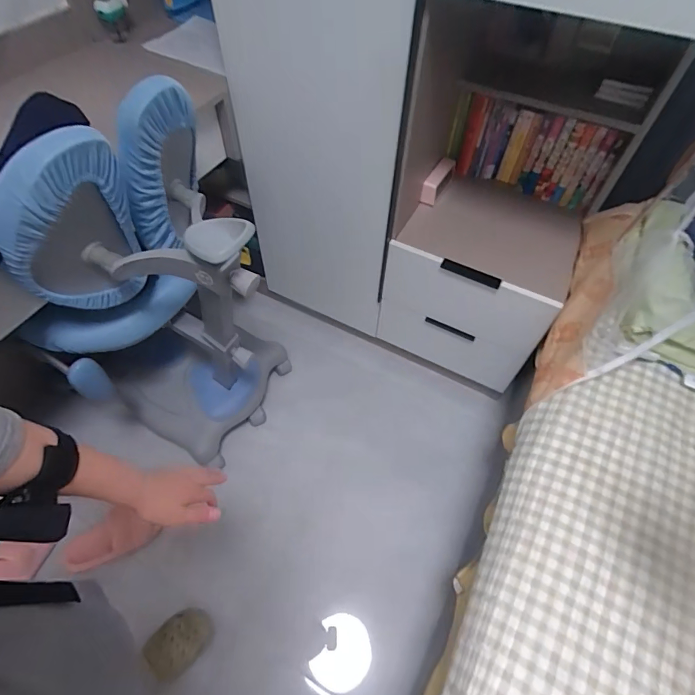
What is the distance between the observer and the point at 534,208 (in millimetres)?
1169

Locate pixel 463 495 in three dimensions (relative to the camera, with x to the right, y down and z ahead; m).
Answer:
(0.342, 0.435, 1.288)

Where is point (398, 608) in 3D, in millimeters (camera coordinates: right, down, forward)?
(136, 692, 1171)

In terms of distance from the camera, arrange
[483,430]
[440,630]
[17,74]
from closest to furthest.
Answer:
[17,74], [440,630], [483,430]

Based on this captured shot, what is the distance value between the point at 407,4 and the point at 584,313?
2.889ft

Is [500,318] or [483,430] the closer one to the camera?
[500,318]

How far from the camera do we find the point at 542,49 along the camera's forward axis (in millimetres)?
916

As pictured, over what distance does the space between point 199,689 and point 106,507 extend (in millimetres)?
488

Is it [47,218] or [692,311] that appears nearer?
[47,218]

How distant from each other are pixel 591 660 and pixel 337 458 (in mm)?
824

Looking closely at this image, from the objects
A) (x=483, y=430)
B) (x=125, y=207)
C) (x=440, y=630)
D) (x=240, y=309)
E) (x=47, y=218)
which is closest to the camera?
(x=47, y=218)

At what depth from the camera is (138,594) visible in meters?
1.080

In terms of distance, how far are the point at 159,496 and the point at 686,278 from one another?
1024 millimetres

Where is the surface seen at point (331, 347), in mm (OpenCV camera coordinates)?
(-55, -1, 1463)

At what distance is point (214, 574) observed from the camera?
3.762ft

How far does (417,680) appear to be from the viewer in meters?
1.064

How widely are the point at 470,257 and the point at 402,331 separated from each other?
0.308 metres

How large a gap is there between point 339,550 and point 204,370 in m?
0.647

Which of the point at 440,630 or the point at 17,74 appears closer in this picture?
the point at 17,74

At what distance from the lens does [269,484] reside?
128.7 cm

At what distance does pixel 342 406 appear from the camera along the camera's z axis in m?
1.386

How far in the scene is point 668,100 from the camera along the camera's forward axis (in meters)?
0.873

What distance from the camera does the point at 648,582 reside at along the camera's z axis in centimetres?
66.9
